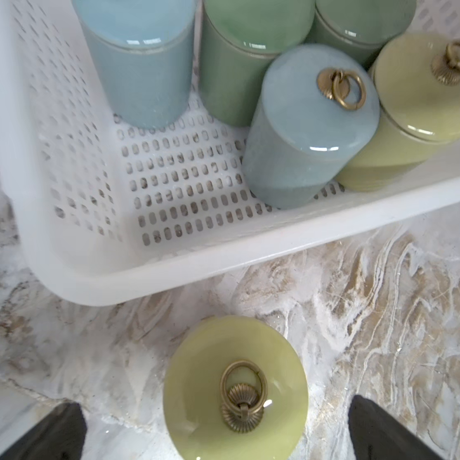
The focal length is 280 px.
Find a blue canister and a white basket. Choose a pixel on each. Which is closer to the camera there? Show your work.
Blue canister: pixel (140, 33), depth ≈ 16.3 cm
White basket: pixel (140, 215), depth ≈ 23.4 cm
Compare the depths: 16.3 < 23.4
Answer: blue canister
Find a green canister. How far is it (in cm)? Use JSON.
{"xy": [425, 73], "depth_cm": 17.5}
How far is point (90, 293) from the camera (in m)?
0.126
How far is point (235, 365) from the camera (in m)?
0.136
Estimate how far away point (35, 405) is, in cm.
20.8
